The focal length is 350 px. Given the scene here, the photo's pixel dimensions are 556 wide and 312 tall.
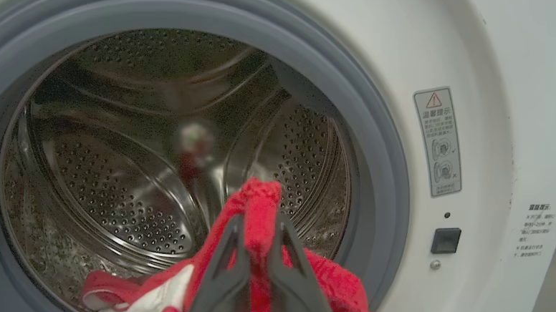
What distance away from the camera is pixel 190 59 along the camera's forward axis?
0.509 meters

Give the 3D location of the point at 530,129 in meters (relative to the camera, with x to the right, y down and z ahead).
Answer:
(0.178, -0.019, 0.249)

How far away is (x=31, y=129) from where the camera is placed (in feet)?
1.710

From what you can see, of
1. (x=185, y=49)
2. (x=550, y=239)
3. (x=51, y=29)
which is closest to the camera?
(x=51, y=29)

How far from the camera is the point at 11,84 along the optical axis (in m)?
0.195

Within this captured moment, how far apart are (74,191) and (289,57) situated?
517 mm

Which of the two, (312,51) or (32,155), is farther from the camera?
(32,155)

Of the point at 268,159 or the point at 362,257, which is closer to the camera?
the point at 362,257

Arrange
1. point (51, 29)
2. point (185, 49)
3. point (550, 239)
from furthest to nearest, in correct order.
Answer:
1. point (185, 49)
2. point (550, 239)
3. point (51, 29)

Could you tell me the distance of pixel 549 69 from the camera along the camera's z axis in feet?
0.784

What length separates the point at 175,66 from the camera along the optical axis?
512 millimetres

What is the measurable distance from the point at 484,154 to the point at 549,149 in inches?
1.80

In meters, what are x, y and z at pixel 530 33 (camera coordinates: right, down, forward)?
(0.161, -0.078, 0.229)

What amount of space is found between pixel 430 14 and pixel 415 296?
22.0cm

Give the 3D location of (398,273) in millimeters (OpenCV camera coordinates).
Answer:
(99, 98, 283)

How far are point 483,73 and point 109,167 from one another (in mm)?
539

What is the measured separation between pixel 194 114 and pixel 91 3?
36.0cm

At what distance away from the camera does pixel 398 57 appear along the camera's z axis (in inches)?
9.28

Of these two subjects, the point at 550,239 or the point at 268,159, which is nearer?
the point at 550,239

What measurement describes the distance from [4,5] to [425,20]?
0.242 m

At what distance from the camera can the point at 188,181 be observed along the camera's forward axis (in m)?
0.593

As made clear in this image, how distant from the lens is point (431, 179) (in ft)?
0.869

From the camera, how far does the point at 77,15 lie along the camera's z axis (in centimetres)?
19.0
